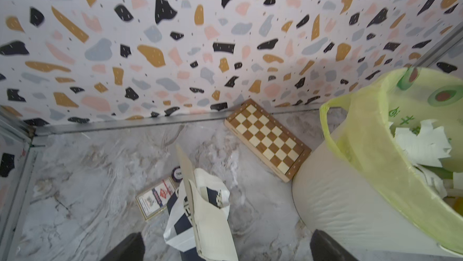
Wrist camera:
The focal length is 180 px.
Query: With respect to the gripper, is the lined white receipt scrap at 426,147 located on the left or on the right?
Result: Easy: right.
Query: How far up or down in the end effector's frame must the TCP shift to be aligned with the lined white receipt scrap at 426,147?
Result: It's 2.6 inches down.
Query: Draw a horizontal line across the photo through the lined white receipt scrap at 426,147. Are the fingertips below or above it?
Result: The fingertips appear below the lined white receipt scrap at 426,147 in the photo.
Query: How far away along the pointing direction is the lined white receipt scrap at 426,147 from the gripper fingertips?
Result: Around 8.6 inches to go.
